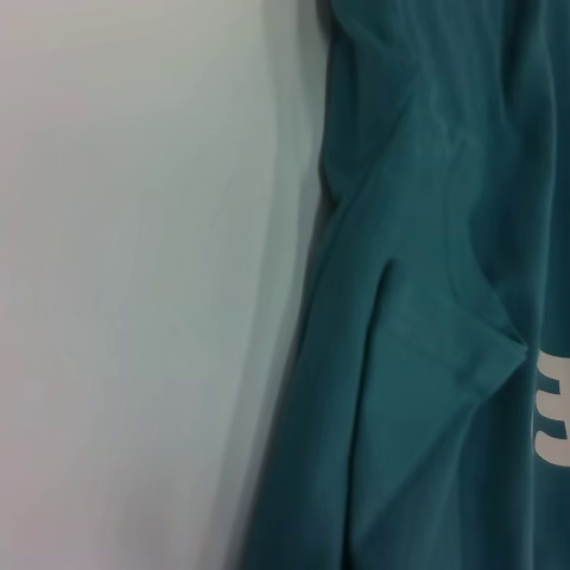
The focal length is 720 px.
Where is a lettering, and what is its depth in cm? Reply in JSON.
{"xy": [564, 415], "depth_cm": 34.3}
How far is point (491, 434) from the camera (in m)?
0.270
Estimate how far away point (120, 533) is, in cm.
15.4
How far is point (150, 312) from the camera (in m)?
0.169
